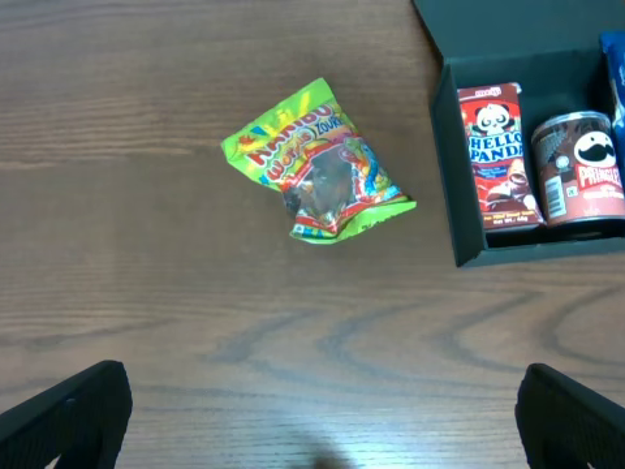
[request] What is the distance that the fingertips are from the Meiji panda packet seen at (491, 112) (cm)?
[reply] 37.6 cm away.
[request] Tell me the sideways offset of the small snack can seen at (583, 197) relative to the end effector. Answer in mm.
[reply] For the small snack can seen at (583, 197): 228 mm right.
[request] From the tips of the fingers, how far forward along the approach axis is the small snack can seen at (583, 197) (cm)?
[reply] Roughly 27.0 cm ahead of the tips.
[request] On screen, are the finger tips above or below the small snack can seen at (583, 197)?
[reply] The finger tips appear below the small snack can seen at (583, 197) in the photo.
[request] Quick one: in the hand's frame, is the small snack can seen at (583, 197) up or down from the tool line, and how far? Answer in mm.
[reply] The TCP, moving up or down in the end effector's frame to center on the small snack can seen at (583, 197), needs to go 59 mm down.
